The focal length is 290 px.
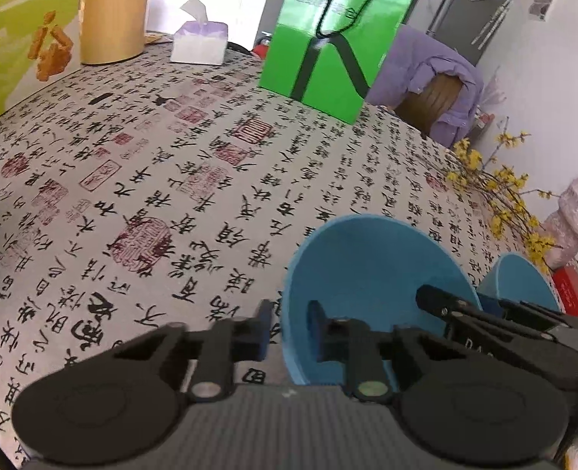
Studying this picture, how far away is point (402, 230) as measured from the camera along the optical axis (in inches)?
7.65

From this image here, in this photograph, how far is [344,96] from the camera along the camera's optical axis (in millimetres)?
414

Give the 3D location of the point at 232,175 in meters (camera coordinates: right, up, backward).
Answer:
(-0.059, 0.062, -0.291)

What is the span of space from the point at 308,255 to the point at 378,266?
0.07 m

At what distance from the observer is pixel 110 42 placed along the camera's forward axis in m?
0.36

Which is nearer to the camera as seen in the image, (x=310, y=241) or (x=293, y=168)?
(x=310, y=241)

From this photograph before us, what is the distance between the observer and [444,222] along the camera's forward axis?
1.165 feet

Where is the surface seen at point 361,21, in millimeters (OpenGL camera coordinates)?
(105, 310, -320)

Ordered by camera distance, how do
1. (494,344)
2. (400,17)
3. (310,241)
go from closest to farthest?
(494,344) < (310,241) < (400,17)

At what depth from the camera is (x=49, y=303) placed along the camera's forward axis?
0.16 metres

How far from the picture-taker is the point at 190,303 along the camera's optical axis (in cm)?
19.9

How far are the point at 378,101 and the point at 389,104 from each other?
1.98 inches

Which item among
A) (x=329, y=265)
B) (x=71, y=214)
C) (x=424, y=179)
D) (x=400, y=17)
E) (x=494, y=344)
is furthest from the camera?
(x=424, y=179)

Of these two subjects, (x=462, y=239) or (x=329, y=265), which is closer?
(x=329, y=265)

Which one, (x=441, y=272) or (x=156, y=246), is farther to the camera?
(x=156, y=246)

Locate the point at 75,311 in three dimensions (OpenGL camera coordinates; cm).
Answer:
(-15.9, -5.7, -16.3)

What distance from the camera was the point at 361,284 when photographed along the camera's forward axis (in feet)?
0.67

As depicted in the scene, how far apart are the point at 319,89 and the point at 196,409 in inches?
18.22

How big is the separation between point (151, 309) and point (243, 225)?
11.1 centimetres

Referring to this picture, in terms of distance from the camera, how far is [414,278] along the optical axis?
201mm

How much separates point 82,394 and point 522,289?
378 mm

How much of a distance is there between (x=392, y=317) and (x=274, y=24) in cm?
321.8

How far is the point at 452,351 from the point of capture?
7.2 cm
